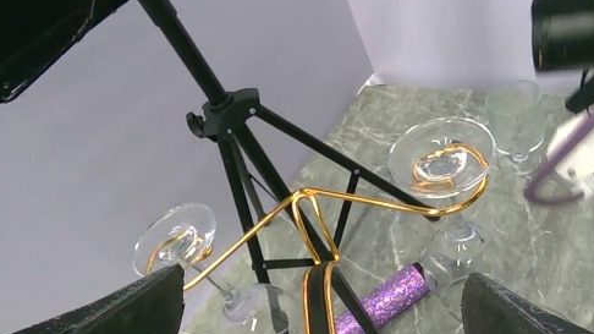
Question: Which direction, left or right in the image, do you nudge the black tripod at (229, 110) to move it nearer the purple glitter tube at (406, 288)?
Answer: Right.

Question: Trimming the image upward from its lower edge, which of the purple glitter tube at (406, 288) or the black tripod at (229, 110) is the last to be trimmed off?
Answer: The black tripod.

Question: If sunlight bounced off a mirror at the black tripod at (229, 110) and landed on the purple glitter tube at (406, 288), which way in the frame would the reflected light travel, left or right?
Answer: Right.

